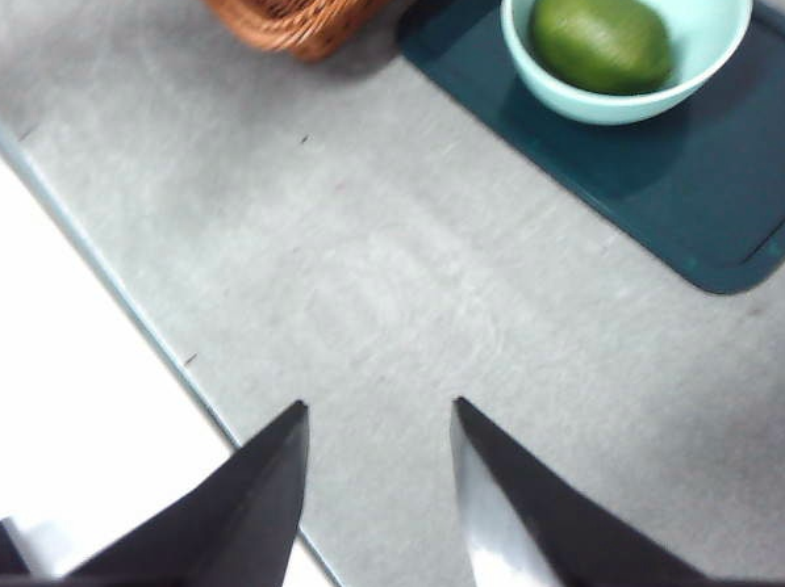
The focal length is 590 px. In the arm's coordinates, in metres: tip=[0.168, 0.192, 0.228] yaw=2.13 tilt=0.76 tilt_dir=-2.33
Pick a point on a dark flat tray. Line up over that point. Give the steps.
Dark flat tray: pixel (683, 198)
Spot straight below the gripper: (465, 469)
Gap right in the image ≈ 0.125 m
Gap up in the image ≈ 0.142 m
Image right, in the arm's axes = (cos(yaw), sin(yaw)) = (cos(2.13), sin(2.13)) = (-0.531, 0.848)
Image up, in the arm's axes = (-sin(yaw), cos(yaw)) = (-0.848, -0.531)
Move = gap right · image right + gap up · image up = 0.125 · (-0.531, 0.848) + 0.142 · (-0.848, -0.531) = (-0.187, 0.031) m
Goal = tip + move = (0.168, 0.192) + (-0.187, 0.031) = (-0.019, 0.223) m
Distance to move = √((-0.187)² + 0.031²) = 0.190 m
Already lined up (within 0.02 m)? 0.190 ≥ 0.02, so no
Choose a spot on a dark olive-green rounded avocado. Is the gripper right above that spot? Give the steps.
Dark olive-green rounded avocado: pixel (601, 33)
Spot straight below the gripper: (465, 469)
Gap right in the image ≈ 0.086 m
Gap up in the image ≈ 0.218 m
Image right, in the arm's axes = (cos(yaw), sin(yaw)) = (cos(2.13), sin(2.13)) = (-0.531, 0.848)
Image up, in the arm's axes = (-sin(yaw), cos(yaw)) = (-0.848, -0.531)
Move = gap right · image right + gap up · image up = 0.086 · (-0.531, 0.848) + 0.218 · (-0.848, -0.531) = (-0.231, -0.043) m
Goal = tip + move = (0.168, 0.192) + (-0.231, -0.043) = (-0.063, 0.149) m
Distance to move = √((-0.231)² + (-0.043)²) = 0.235 m
Lined up (within 0.02 m)? 0.235 ≥ 0.02, so no
